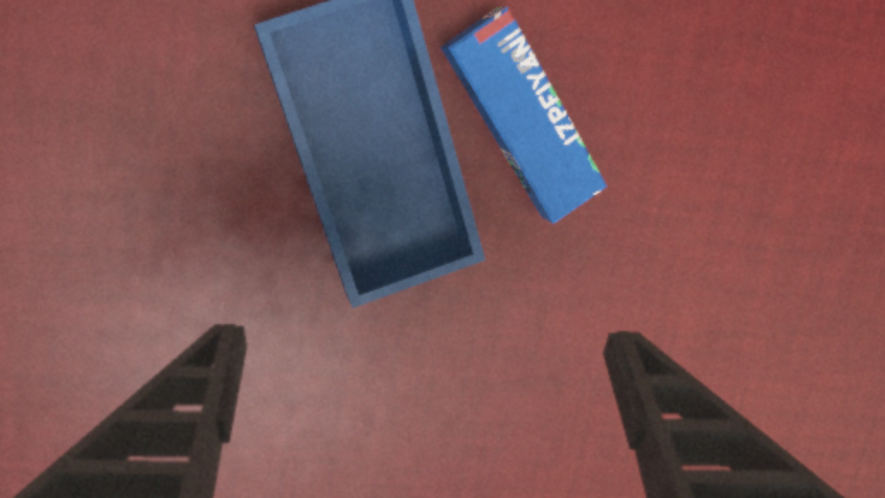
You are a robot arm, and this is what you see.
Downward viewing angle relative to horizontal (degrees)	68
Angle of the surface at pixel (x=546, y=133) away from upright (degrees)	90
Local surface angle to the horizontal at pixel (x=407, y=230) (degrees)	0
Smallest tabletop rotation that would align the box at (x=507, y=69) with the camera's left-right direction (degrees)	58
